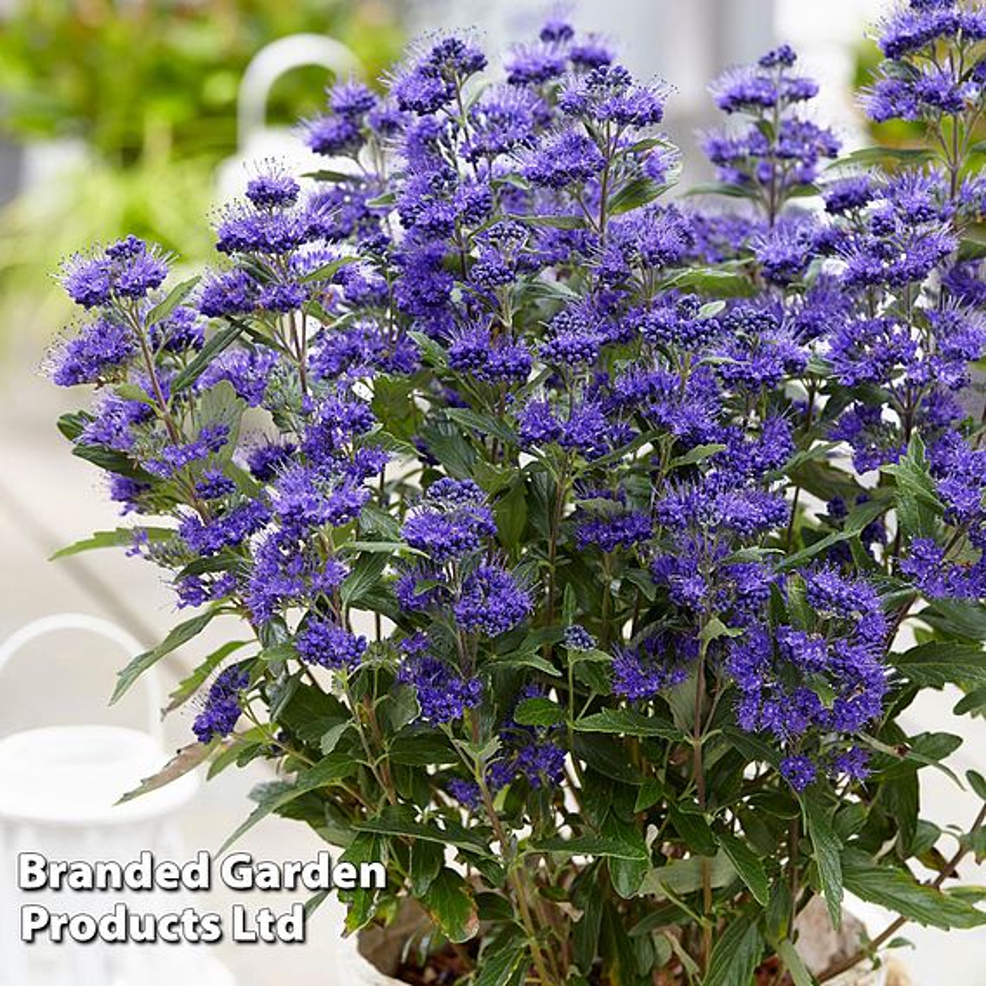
(1) Checking: how far is the green leaf @ [424, 830] from my camera right now? (in feet)
Solution: around 4.8 ft
(2) Pixel [835, 674] and the green leaf @ [424, 830]: distance? (in feet)
Solution: around 0.9 ft
(3) Please compute the straight-line distance between the plant stem @ [702, 804] and pixel [398, 755]. (in feet)
Solution: around 0.6 ft
